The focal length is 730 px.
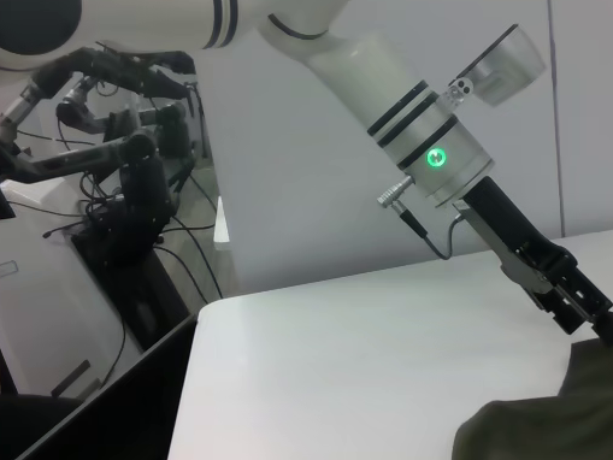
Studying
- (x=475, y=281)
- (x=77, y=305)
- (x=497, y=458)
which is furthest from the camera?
(x=77, y=305)

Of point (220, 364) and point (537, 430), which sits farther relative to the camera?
point (220, 364)

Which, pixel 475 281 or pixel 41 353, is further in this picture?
pixel 41 353

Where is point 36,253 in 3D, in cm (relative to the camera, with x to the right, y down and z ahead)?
(-60.5, 5.2, 167.9)

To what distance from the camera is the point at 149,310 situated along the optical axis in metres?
1.726

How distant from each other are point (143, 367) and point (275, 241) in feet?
0.697

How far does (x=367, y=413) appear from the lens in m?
0.556

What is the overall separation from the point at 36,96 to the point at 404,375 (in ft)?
3.472

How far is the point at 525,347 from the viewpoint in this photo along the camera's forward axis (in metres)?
0.610

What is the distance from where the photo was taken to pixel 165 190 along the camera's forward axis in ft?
4.982

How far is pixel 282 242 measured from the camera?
2.757ft

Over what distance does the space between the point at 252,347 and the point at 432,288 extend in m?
0.201

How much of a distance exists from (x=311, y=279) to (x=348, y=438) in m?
0.339

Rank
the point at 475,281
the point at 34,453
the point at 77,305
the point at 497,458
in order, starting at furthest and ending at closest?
the point at 77,305 > the point at 475,281 > the point at 34,453 > the point at 497,458

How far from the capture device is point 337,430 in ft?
1.777

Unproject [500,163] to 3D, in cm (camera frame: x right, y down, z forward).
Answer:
(21.8, -7.5, 81.3)

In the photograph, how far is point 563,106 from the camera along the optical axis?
31.20 inches

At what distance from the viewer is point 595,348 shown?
1.924 ft

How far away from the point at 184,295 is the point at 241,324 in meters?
1.167

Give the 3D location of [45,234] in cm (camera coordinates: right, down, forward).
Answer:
(-58.3, 0.9, 166.7)

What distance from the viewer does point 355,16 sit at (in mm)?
750

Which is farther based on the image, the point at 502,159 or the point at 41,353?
the point at 41,353

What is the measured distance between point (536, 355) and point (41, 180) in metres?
1.152
